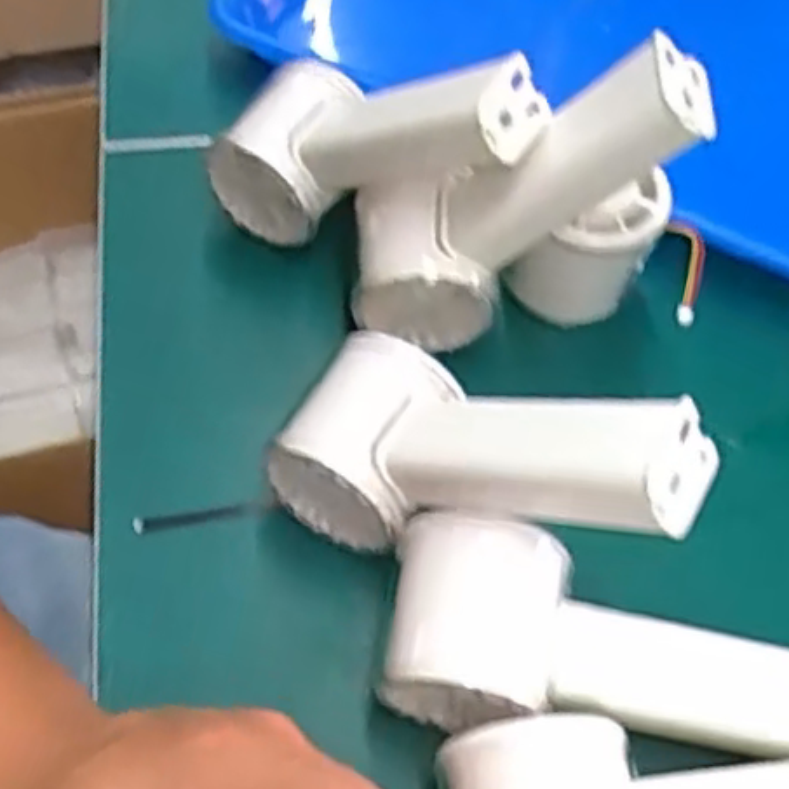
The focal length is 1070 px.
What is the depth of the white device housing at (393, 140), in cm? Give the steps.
Edges: (212, 192), (530, 68)
Real size ≈ 13.6 cm
Apparent size = √((530 - 212)² + (192 - 68)²) = 341 px
Distance = focal length · real size / apparent size = 1070 · 13.6 / 341 = 42.7 cm
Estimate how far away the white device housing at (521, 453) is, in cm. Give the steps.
Edges: (278, 433), (697, 518)
Real size ≈ 14.1 cm
Apparent size = √((697 - 278)² + (518 - 433)²) = 428 px
Distance = focal length · real size / apparent size = 1070 · 14.1 / 428 = 35.2 cm
